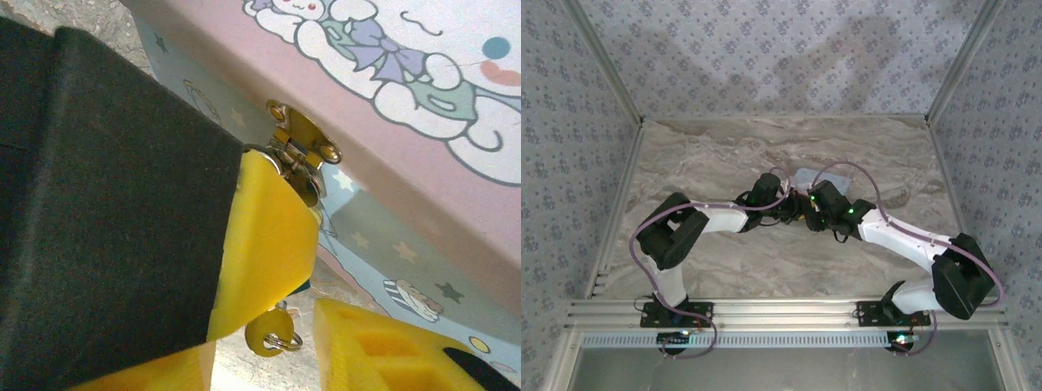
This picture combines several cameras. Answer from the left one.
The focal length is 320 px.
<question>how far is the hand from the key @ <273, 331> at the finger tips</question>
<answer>0.2 inches</answer>
